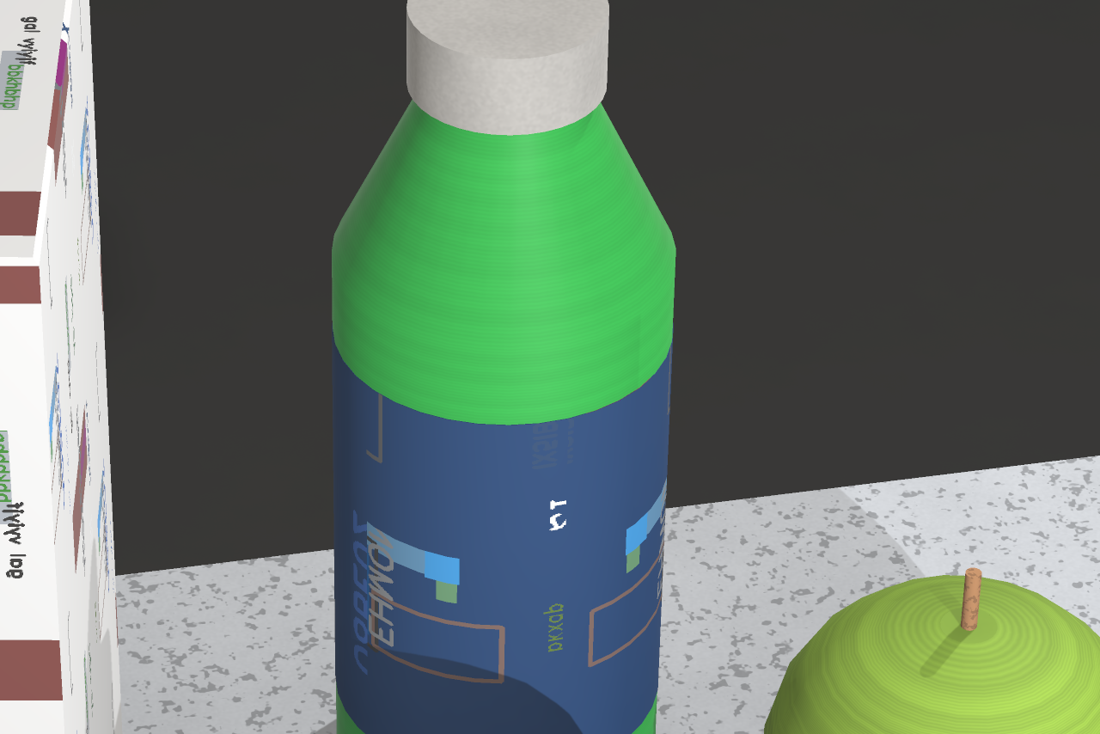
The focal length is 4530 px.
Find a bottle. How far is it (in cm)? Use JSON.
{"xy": [501, 393], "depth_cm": 67.8}
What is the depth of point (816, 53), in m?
2.578
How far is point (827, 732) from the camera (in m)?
0.686
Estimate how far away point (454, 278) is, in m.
0.673
